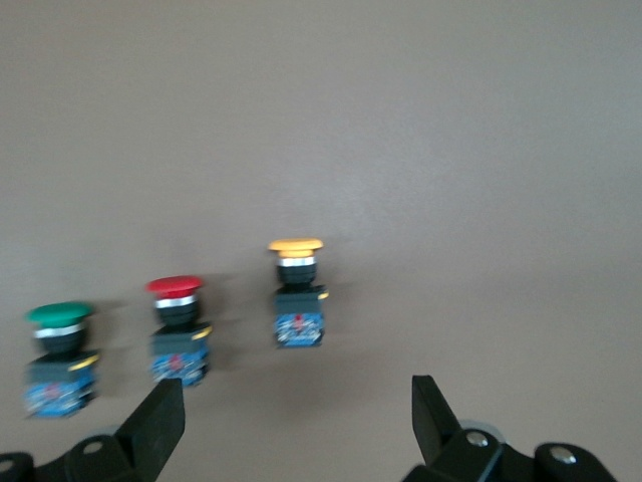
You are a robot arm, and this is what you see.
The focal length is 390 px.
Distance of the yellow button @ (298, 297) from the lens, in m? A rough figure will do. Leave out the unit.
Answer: 0.29
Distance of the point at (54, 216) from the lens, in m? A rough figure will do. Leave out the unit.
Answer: 0.30
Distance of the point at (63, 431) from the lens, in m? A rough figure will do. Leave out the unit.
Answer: 0.31
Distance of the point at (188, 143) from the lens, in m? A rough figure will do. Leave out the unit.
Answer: 0.30
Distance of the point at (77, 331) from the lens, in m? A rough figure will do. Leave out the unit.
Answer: 0.29
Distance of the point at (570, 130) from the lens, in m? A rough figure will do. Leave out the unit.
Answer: 0.31
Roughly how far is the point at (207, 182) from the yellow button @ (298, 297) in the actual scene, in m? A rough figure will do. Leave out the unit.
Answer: 0.12
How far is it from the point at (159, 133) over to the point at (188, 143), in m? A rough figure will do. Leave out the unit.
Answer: 0.02
